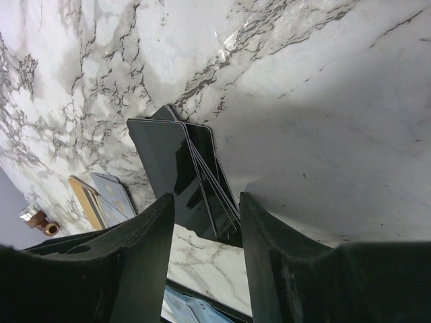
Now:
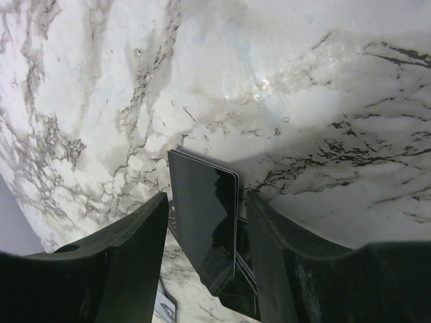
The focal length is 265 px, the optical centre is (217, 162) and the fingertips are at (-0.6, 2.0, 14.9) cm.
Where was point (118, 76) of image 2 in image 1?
out of view
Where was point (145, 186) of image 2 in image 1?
[104, 98]
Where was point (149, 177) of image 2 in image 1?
[107, 84]
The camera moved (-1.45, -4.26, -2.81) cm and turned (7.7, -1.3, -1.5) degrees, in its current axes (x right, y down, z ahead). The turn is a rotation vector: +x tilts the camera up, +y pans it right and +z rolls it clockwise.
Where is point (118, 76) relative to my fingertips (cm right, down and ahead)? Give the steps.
Match in image 1: out of view, so can't triangulate
Depth by eye ~ 18.5 cm
Right of the camera = (x - centre x) * depth / focal length = (118 - 217) * 18.5 / 265 = -6.9 cm
Down from the camera = (y - centre y) * depth / focal length = (76 - 162) * 18.5 / 265 = -6.0 cm
Offset = (right, down, depth) - fingertips = (-6.9, -6.0, 18.5) - (-0.6, 2.0, 14.9) = (-6.3, -8.0, 3.6) cm
Is that point where the fingertips would close? no
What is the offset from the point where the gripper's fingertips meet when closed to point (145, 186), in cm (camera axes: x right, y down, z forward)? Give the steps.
Match in image 1: (104, 98)
Lens distortion: small
With the camera's turn undone = (104, 98) rotated by (-7.7, 1.3, 1.5) degrees = (115, 132)
Disparity in y = 132 - 186 = -54 px
Pixels from centre = 132 - 162 = -30 px
Depth = (focal length * move down - pixels from centre * move ahead) / disparity = (265 * (-4.26) - (-30) * (-2.81)) / (-54) = (-1128.9 - 84.3) / (-54) = -1213.2 / (-54) = 22.5 cm
Right of the camera = (x - centre x) * depth / focal length = (145 - 217) * 22.5 / 265 = -6.1 cm
Down from the camera = (y - centre y) * depth / focal length = (186 - 162) * 22.5 / 265 = 2.0 cm
Offset = (right, down, depth) - fingertips = (-6.1, 2.0, 22.5) - (-0.6, 2.0, 14.9) = (-5.5, 0.0, 7.6) cm
Is that point where the fingertips would close? no
